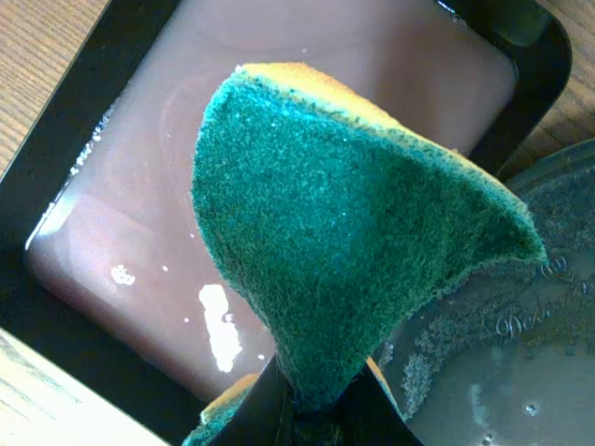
Prompt: Does the point at (181,74) or the sponge near (339,223) sit farther from the camera?
Response: the point at (181,74)

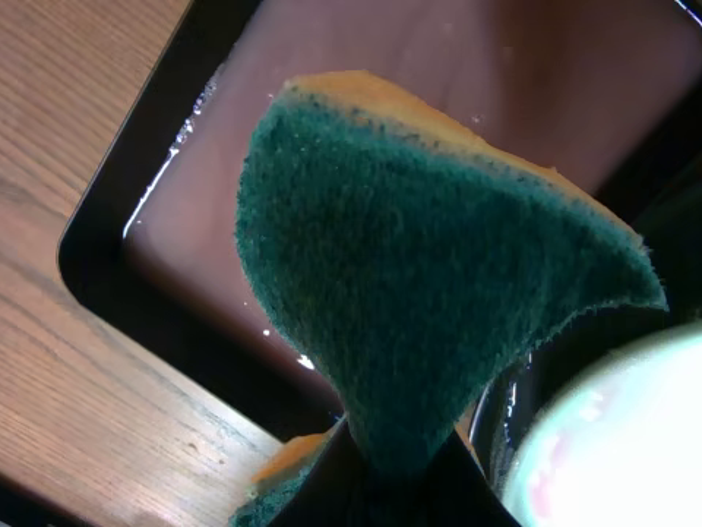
Prompt: Does the point at (127,472) or the green-faced sponge near (421,278) sit farther from the camera?
Response: the point at (127,472)

